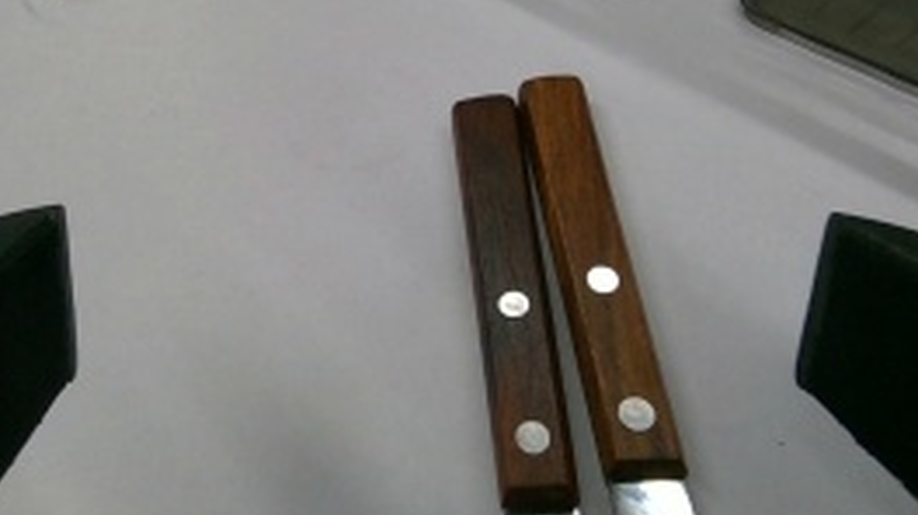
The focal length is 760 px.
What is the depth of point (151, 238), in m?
0.18
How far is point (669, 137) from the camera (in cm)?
17.9
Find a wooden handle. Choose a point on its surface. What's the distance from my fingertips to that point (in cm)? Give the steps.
Where the fingertips would meet: at (417, 218), depth ≈ 11.2 cm
Wooden handle: at (530, 440), depth ≈ 12.7 cm
Forward = object depth - fingertip depth = 12.7 - 11.2 = 1.5 cm
Right of the fingertips ≈ 2.0 cm
Down from the fingertips ≈ 3.8 cm
Total distance = sqrt(forward^2 + right^2 + down^2) = sqrt(1.5^2 + 2.0^2 + 3.8^2) = 4.5 cm
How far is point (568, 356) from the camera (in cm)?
14.5
